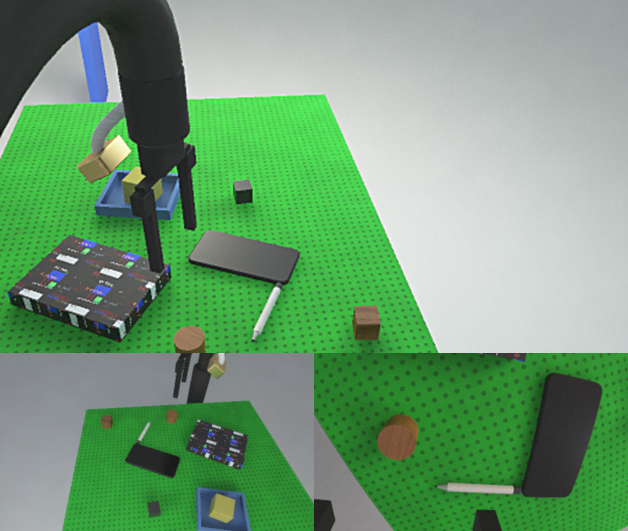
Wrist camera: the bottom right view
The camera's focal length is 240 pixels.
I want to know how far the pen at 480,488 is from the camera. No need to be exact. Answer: 28 cm.
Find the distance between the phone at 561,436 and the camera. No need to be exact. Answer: About 26 cm from the camera.
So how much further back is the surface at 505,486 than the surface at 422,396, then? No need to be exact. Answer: The gap is 5 cm.
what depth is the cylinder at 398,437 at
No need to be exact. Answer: Close to 21 cm.
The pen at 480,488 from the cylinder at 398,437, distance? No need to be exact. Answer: Roughly 12 cm.
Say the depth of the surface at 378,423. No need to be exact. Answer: Looks like 24 cm.
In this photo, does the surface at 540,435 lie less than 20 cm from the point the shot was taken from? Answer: no
